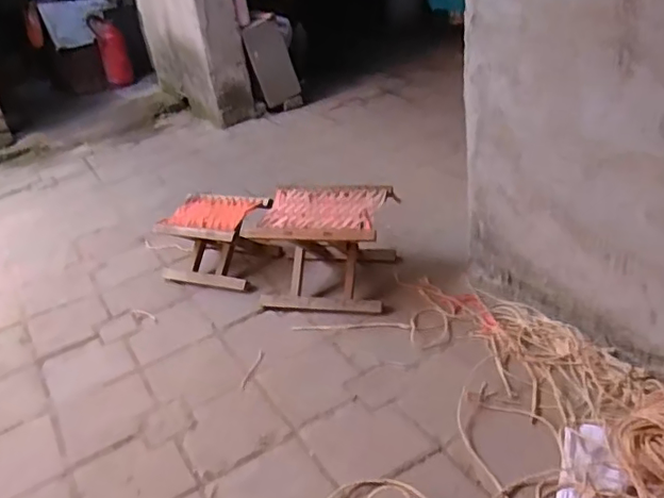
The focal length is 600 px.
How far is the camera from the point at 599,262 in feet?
4.06

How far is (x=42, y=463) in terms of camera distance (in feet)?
3.99

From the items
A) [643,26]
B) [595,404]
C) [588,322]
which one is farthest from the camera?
[588,322]

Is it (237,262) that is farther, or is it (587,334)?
(237,262)

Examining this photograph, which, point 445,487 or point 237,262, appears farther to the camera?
point 237,262

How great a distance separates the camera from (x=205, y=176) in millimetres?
2565

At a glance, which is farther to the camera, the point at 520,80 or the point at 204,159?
the point at 204,159

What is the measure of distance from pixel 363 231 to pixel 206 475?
2.033 feet

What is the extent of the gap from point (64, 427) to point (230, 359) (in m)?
0.39

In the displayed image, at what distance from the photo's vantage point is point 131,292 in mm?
1758

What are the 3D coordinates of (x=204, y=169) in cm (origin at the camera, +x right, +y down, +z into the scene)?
(-55.0, -34.3, 260.3)

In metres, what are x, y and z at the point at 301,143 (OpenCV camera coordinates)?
(-0.137, -0.479, 2.723)

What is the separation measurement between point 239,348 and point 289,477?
16.70 inches

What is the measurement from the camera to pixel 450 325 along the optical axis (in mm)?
1443

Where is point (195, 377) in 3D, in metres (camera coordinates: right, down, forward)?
(-0.317, 0.297, 1.394)

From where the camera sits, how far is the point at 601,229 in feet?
3.93

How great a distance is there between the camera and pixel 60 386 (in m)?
1.44

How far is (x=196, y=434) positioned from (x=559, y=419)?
726mm

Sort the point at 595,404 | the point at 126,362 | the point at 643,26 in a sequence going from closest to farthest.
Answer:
1. the point at 643,26
2. the point at 595,404
3. the point at 126,362

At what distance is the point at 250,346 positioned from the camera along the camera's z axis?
1461 millimetres

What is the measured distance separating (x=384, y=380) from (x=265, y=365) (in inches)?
10.94

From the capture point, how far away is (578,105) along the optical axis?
1129 millimetres

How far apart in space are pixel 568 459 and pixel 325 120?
2.13 metres
